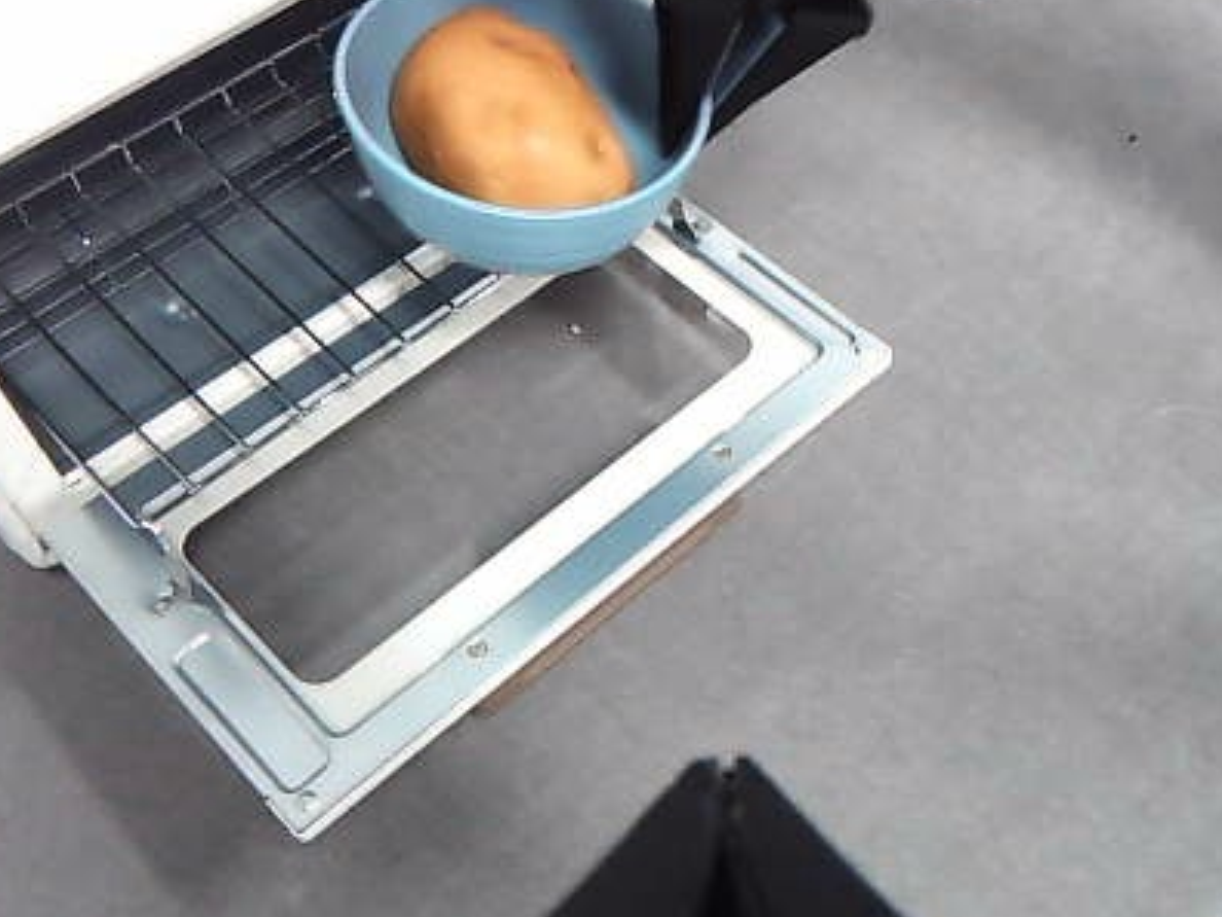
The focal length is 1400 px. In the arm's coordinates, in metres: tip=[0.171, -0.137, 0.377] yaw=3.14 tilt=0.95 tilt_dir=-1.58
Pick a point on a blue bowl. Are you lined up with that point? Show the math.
Blue bowl: pixel (519, 239)
Spot straight below the gripper: below the image
Gap right in the image ≈ -0.068 m
Gap up in the image ≈ 0.305 m
Image right, in the arm's axes = (cos(yaw), sin(yaw)) = (cos(3.14), sin(3.14)) = (-1.000, 0.002)
Image up, in the arm's axes = (-sin(yaw), cos(yaw)) = (-0.002, -1.000)
Move = gap right × image right + gap up × image up = -0.068 × (-1.000, 0.002) + 0.305 × (-0.002, -1.000) = (0.067, -0.305) m
New position = tip + move = (0.171, -0.137) + (0.067, -0.305) = (0.238, -0.442) m
Length of the move = √(0.067² + (-0.305)²) = 0.312 m
Lined up (within 0.02 m)? 0.312 ≥ 0.02, so no
